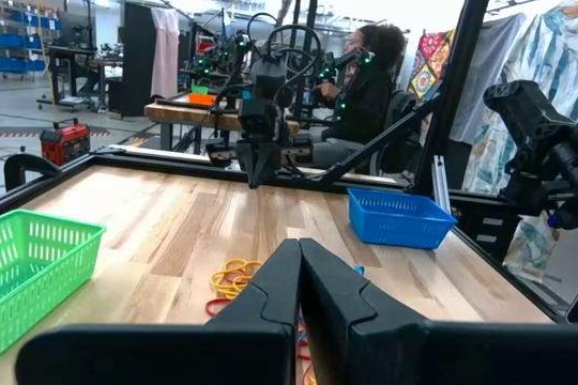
In the photo, the green basket seen at 4,271 is found to the left of the gripper.
The fingertips would come level with the green basket seen at 4,271 after a forward move of 220mm.
Pointing the TCP at the green basket seen at 4,271 means moving it in the image down.
